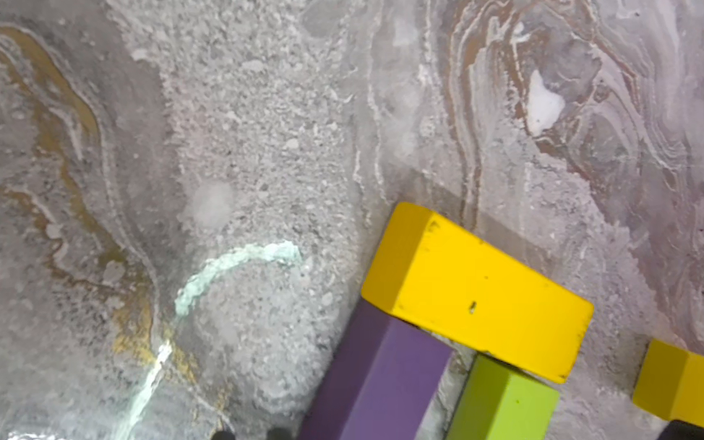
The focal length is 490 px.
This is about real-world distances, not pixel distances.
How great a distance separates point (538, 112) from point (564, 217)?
43 mm

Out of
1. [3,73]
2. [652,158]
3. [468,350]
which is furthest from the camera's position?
[652,158]

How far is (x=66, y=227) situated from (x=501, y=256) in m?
0.126

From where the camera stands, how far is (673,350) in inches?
10.03

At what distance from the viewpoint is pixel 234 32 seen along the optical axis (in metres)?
0.114

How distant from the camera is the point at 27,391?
0.102 m

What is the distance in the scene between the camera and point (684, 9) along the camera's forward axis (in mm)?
227

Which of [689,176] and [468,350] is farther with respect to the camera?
[689,176]

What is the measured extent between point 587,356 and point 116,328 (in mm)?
198

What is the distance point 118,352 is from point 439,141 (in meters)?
0.110

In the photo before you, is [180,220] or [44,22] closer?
[44,22]

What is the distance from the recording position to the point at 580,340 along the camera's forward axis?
199 mm

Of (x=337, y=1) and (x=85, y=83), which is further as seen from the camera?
(x=337, y=1)

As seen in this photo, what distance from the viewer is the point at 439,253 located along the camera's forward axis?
14.8 cm

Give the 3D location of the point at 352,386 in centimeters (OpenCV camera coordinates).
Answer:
(-0.2, 4.3, 14.4)

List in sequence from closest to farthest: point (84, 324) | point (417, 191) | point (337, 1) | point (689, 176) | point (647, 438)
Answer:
point (84, 324) < point (337, 1) < point (417, 191) < point (689, 176) < point (647, 438)

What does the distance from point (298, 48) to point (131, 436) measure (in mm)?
103

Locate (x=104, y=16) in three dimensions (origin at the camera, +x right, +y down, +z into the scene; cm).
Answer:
(-5.4, -4.2, 9.5)

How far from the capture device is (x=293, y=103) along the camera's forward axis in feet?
0.419

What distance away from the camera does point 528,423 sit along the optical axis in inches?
7.51

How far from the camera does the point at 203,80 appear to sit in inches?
4.39

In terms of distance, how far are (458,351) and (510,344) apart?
0.018m

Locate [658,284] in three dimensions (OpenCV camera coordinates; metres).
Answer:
(0.133, 0.025, 0.257)
